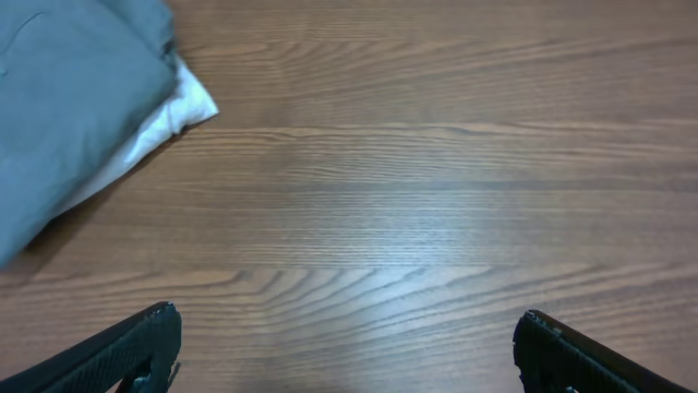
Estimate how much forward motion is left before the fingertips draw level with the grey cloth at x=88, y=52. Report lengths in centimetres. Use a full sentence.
Ignoring sideways offset, the grey cloth at x=88, y=52 is ahead of the fingertips along the approach axis by 28.7 centimetres.
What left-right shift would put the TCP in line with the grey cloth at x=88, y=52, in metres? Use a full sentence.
Centering the tool tip on the grey cloth at x=88, y=52 calls for a sideways translation of 0.247 metres left.
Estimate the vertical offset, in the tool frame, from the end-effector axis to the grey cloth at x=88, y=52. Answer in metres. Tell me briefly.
The gripper should go 0.049 metres up.
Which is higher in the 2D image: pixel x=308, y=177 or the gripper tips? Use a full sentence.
Pixel x=308, y=177 is higher in the 2D image.
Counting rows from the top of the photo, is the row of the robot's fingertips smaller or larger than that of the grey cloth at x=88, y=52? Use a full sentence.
The row number is larger for the robot's fingertips.
